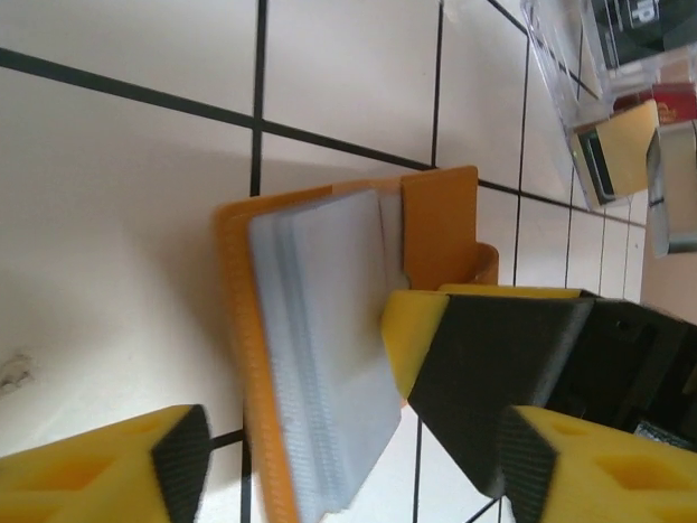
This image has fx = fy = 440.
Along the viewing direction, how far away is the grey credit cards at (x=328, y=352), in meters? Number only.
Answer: 0.130
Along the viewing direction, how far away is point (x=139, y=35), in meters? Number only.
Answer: 0.113
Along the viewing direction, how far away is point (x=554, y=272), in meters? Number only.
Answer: 0.337
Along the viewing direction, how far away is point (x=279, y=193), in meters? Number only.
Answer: 0.142
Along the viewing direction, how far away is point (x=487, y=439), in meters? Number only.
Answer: 0.121
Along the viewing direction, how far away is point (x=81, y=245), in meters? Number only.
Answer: 0.107
